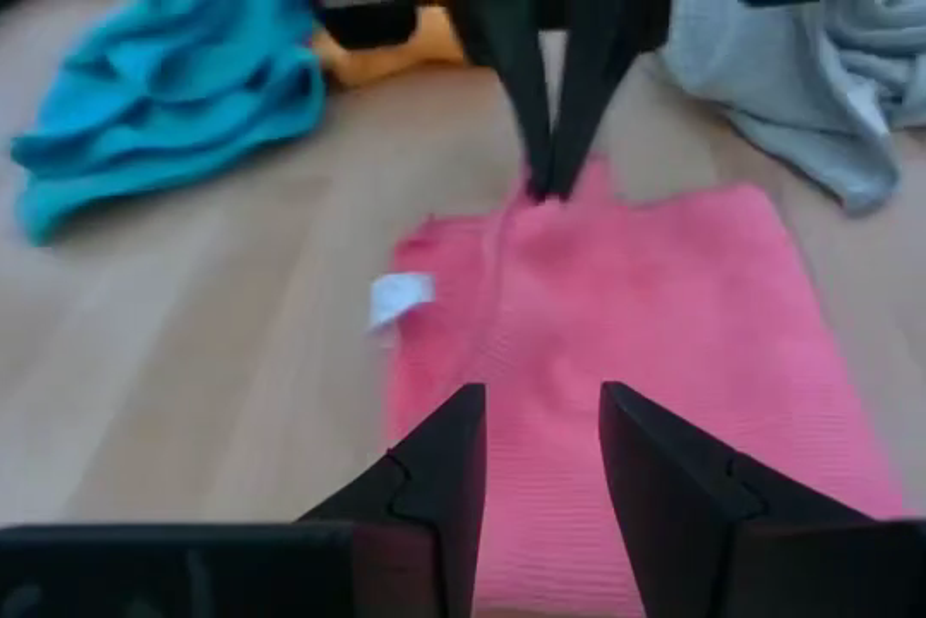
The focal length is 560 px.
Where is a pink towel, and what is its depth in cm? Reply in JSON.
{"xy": [652, 297], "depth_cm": 20.8}
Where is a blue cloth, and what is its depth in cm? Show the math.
Position in the image: (187, 84)
Edge pixels: (10, 153), (308, 33)
Size in pixels = sqrt((308 - 10)^2 + (153 - 33)^2) = 321 px
True size ≈ 16.1 cm
Depth = focal length * true size / size in pixels = 560 * 16.1 / 321 = 28.1 cm
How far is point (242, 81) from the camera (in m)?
0.31
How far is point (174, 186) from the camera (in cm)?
28.3
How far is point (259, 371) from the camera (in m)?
0.21
